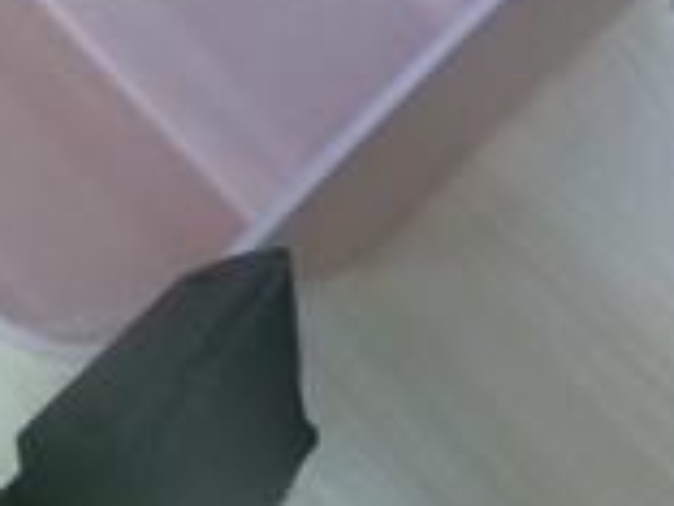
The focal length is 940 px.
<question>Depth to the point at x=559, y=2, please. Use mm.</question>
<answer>176 mm.</answer>
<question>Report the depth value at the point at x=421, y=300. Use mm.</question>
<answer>274 mm.</answer>
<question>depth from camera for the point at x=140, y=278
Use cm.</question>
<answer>21.1 cm.</answer>
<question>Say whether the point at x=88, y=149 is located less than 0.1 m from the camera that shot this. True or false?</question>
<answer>False.</answer>
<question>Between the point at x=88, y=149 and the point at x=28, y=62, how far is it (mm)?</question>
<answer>32 mm.</answer>
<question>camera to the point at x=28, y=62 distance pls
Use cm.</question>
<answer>26.4 cm.</answer>
